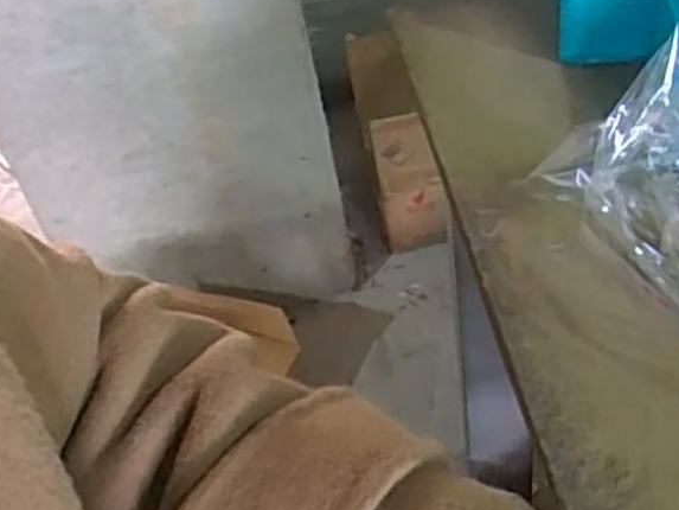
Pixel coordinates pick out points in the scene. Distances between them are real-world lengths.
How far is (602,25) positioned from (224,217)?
83.6 cm

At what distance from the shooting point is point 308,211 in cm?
130.5

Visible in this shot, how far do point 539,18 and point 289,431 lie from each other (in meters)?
0.481

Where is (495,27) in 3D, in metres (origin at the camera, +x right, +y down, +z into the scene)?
(0.124, -0.178, 0.648)

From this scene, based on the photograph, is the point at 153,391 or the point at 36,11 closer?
the point at 153,391

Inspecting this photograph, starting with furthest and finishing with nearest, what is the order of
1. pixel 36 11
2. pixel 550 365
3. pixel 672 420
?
pixel 36 11 → pixel 550 365 → pixel 672 420

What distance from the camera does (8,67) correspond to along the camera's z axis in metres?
1.085

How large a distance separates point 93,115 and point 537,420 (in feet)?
3.020

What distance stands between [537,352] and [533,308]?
1.14 inches

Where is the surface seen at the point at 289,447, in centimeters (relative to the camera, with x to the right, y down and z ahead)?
(-1.5, 6.0, 25.6)

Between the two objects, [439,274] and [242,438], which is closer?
[242,438]

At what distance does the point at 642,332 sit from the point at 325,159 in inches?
34.17

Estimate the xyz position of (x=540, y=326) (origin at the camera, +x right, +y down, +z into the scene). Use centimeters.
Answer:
(10.6, 3.8, 42.6)

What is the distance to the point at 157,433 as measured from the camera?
0.896 feet

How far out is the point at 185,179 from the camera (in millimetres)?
1255

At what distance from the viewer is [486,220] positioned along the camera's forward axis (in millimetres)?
495

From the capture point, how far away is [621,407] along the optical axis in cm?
38.3

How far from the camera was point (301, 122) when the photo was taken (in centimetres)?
119.1

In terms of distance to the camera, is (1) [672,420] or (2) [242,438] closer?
(2) [242,438]

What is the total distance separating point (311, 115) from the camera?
1187 millimetres

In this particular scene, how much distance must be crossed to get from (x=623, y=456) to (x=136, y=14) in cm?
86.6

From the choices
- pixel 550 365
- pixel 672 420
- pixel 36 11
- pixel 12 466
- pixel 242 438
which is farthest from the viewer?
pixel 36 11

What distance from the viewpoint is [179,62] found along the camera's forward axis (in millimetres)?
1092
